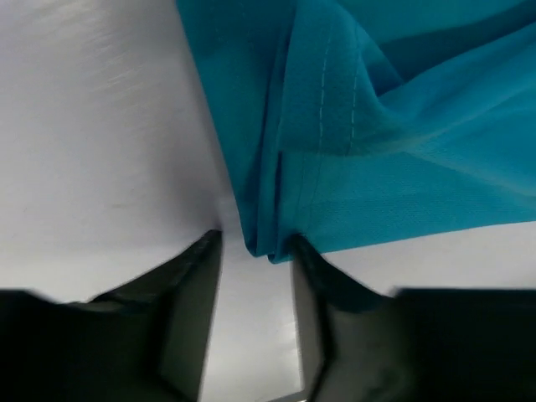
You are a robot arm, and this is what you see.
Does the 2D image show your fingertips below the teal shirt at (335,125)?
Yes.
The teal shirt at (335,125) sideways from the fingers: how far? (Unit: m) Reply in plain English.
It's 0.029 m to the right.
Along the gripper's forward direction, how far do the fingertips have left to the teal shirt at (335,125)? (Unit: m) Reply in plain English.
About 0.010 m along the axis.
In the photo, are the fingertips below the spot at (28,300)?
No.
